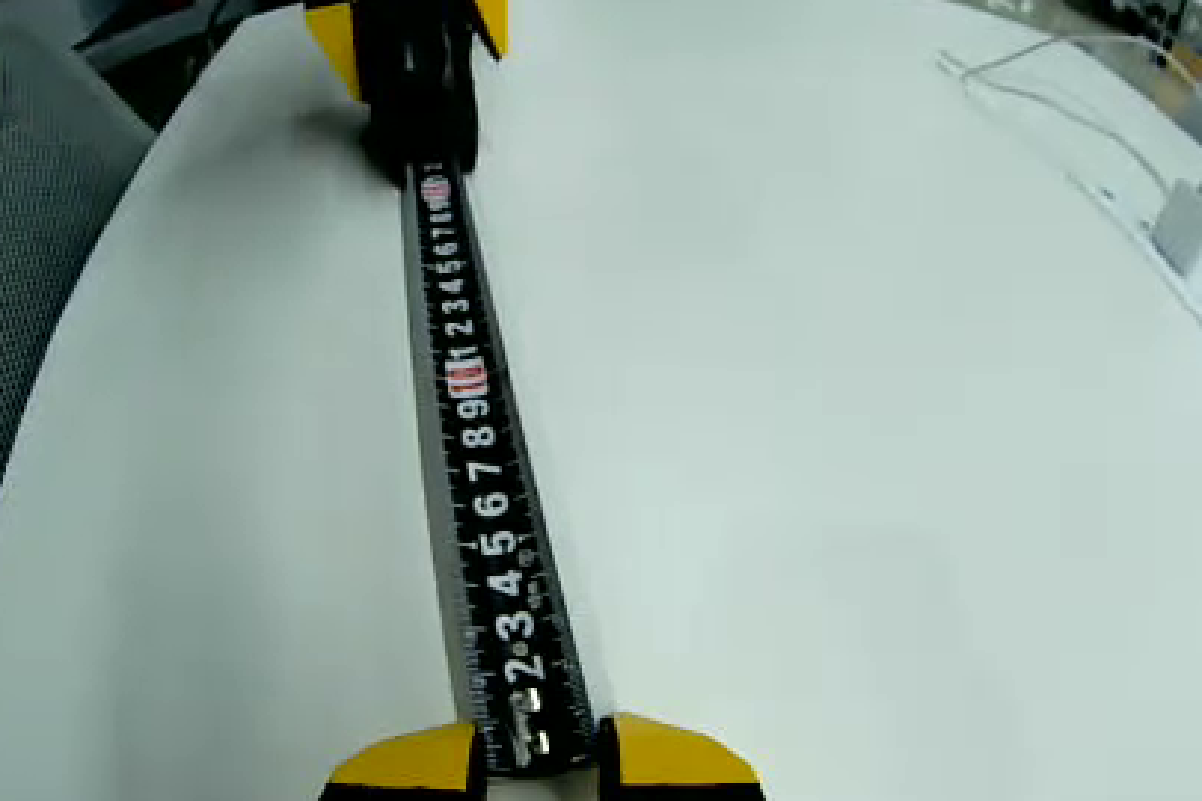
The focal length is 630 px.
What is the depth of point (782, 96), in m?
0.277
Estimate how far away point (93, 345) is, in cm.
19.8
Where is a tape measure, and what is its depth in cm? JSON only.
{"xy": [508, 621], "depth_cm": 13.2}
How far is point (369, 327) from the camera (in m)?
0.193
